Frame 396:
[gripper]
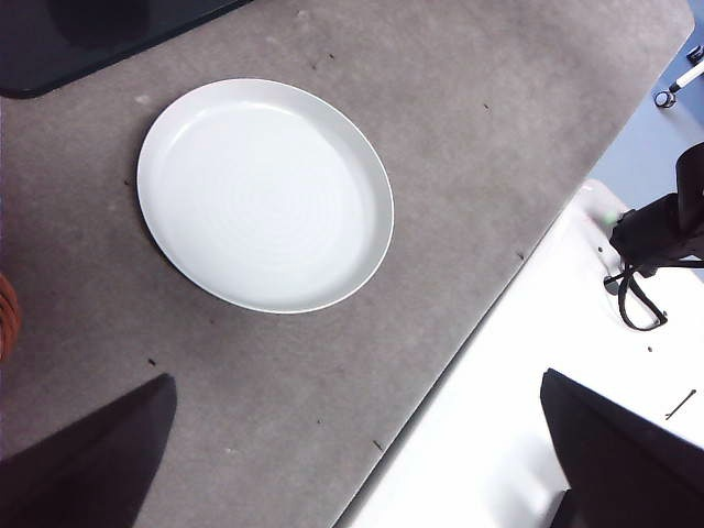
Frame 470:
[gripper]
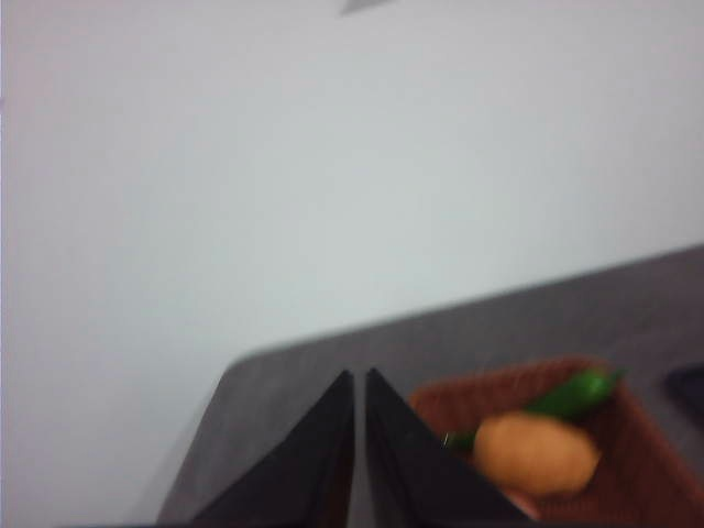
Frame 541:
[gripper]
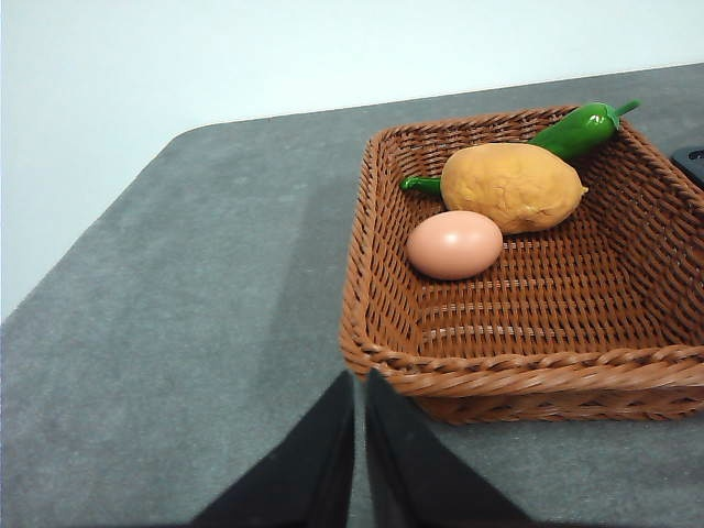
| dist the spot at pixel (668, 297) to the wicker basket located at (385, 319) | 0.155 m |
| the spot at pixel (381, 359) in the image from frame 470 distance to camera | 0.712 m |
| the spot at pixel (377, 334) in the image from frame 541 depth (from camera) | 0.234 m |
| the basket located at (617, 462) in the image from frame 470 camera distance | 0.416 m |
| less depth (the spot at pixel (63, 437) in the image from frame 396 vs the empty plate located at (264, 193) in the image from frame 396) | The spot at pixel (63, 437) in the image from frame 396 |
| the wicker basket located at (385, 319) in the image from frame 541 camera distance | 0.255 m |
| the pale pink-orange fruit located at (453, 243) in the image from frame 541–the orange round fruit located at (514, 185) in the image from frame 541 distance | 0.060 m |
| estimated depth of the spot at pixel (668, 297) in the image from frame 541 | 0.273 m |
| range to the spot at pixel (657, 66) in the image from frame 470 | 0.702 m |
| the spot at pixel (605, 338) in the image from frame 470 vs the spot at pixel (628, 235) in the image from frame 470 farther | The spot at pixel (628, 235) in the image from frame 470 |
